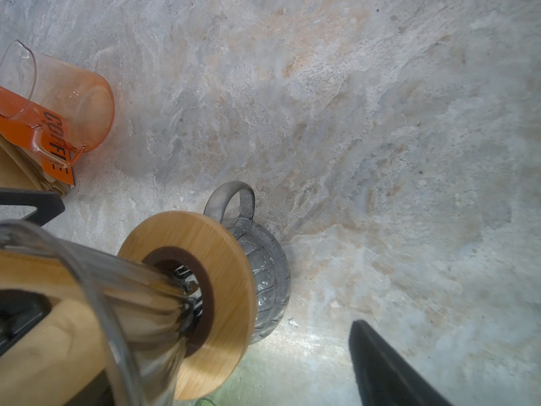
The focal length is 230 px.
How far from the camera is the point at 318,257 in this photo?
0.216 metres

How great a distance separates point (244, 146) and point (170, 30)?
7.25 inches

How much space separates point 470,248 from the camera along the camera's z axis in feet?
0.607

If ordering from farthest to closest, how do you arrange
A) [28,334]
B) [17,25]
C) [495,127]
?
[17,25] > [495,127] > [28,334]

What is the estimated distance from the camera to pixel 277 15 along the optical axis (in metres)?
0.245

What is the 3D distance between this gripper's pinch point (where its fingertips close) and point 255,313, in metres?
0.026

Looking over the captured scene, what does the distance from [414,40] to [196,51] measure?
22.9 cm

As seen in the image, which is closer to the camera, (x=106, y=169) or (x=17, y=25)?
(x=106, y=169)

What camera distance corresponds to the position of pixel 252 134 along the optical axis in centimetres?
24.3

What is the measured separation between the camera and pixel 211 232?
12.6 centimetres

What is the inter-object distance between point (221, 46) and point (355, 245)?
251 mm

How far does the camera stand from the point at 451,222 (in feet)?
0.623

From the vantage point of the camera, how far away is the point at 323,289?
21.2 centimetres

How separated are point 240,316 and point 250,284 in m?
0.016

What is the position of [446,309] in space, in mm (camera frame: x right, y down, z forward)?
(138, 78, 186)

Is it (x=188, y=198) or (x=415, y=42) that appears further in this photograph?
(x=188, y=198)

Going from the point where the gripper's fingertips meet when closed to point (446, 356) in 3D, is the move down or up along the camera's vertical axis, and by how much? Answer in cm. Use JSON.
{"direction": "down", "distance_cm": 6.1}

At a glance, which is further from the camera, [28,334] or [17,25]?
[17,25]

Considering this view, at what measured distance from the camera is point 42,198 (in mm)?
155

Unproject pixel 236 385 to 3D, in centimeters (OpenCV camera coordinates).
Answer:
(-3.4, 17.3, 22.8)

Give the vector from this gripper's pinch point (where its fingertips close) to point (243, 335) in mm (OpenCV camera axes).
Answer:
(-8, 13, 22)

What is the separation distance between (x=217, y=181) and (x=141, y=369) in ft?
0.661

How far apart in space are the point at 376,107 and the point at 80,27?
44.4cm

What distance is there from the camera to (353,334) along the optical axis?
98 millimetres

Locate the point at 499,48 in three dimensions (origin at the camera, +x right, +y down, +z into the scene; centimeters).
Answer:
(18.0, -11.4, 18.9)

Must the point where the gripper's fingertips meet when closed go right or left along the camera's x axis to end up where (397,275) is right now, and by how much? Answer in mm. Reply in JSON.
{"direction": "right", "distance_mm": 112}

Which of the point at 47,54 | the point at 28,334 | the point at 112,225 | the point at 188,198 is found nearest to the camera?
the point at 28,334
